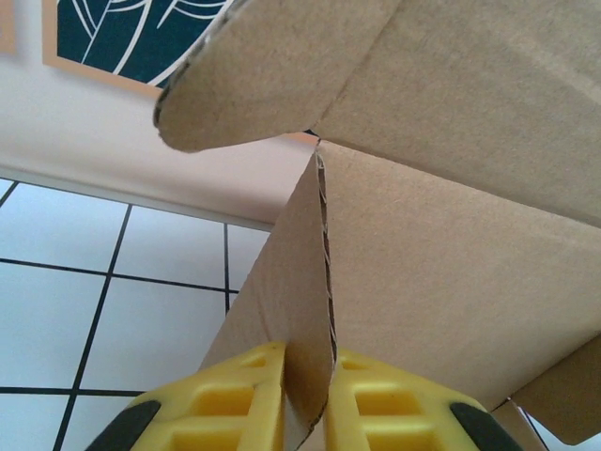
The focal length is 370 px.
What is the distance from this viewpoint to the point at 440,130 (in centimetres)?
11.0

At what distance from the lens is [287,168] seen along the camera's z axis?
0.431 m

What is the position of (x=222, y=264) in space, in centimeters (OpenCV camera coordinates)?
(-7.5, 3.6, 36.5)

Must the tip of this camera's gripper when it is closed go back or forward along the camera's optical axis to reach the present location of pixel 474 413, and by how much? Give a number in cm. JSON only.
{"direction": "back", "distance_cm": 3.2}

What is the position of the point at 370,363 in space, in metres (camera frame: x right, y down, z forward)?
(0.015, 0.029, 0.080)

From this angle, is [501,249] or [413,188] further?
[501,249]

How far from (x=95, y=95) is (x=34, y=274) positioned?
0.174 meters

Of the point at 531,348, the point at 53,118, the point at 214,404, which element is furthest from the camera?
the point at 53,118

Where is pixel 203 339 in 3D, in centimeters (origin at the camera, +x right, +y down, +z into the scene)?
(-7.6, 8.9, 29.3)

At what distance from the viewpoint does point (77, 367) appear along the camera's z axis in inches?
9.53

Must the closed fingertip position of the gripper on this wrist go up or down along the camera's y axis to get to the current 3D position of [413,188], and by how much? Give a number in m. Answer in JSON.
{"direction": "up", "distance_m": 0.048}

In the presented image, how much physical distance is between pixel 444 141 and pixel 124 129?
34.6 centimetres

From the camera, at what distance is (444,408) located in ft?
0.205

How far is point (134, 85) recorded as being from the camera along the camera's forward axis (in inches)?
13.72

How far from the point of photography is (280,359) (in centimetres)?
8.1

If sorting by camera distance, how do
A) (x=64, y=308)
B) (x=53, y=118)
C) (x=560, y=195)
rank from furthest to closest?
(x=53, y=118) → (x=64, y=308) → (x=560, y=195)

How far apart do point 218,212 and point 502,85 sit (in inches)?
14.36

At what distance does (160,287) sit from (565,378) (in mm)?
316

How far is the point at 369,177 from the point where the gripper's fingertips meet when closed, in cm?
5.9

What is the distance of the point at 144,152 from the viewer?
1.276 feet

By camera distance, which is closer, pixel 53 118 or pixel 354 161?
pixel 354 161

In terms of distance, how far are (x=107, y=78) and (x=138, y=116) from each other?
0.138 ft

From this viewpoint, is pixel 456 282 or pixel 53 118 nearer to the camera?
pixel 456 282

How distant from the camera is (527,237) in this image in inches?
6.33

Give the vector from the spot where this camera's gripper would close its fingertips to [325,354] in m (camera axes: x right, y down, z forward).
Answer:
(0.004, -0.008, -0.017)

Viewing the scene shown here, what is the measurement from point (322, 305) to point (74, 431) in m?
0.216

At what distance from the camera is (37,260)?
0.290 m
